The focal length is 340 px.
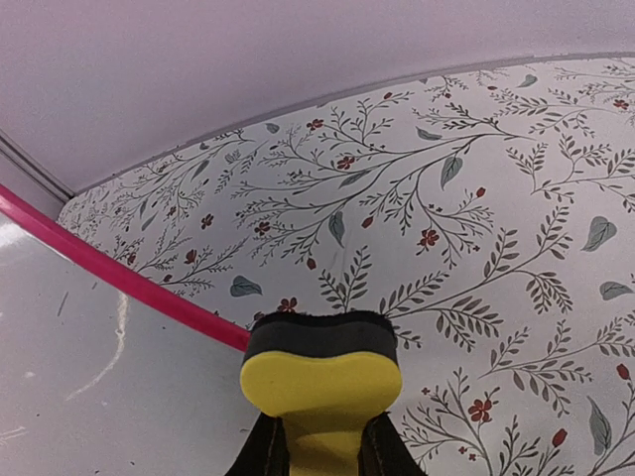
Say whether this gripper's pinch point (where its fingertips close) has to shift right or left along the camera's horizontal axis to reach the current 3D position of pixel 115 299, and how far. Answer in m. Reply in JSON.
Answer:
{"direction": "left", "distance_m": 0.061}

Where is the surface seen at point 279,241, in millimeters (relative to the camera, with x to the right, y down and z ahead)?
(-32, 4, 268)

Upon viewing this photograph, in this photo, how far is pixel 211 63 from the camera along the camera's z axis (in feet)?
1.165

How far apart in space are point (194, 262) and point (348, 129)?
0.190 m

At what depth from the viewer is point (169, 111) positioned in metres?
0.425

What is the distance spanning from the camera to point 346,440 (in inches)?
3.13

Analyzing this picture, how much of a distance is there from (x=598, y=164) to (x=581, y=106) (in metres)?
0.067

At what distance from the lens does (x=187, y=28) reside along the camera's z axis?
313mm

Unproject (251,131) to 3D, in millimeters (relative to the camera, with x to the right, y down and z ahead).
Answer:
(-79, -123, 379)

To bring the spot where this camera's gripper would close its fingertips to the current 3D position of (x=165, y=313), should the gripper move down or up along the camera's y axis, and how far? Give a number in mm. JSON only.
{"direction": "up", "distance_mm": 30}

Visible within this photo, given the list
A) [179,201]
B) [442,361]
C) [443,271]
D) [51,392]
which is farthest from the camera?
[179,201]

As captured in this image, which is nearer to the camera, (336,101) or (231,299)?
(231,299)

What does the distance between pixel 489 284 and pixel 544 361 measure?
0.187 ft

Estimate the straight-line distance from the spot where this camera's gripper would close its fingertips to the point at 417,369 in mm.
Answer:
100

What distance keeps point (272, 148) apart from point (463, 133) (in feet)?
0.623

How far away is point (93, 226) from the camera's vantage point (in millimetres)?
449

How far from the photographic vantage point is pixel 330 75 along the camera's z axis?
1.174 feet

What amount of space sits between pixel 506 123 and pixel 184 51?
355 millimetres

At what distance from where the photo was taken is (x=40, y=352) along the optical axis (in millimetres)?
78

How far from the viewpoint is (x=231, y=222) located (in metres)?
0.305

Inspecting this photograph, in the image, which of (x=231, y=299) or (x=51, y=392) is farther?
(x=231, y=299)

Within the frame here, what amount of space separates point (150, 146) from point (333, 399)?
20.87 inches

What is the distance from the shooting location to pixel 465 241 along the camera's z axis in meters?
0.203

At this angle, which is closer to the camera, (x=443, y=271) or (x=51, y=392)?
(x=51, y=392)

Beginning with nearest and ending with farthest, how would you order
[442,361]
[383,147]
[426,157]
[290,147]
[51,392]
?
1. [51,392]
2. [442,361]
3. [426,157]
4. [383,147]
5. [290,147]

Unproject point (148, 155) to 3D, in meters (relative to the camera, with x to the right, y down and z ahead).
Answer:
(-0.284, -0.135, 0.504)

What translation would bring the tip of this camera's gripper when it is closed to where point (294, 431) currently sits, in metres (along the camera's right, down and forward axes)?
(-0.008, -0.001, -0.015)
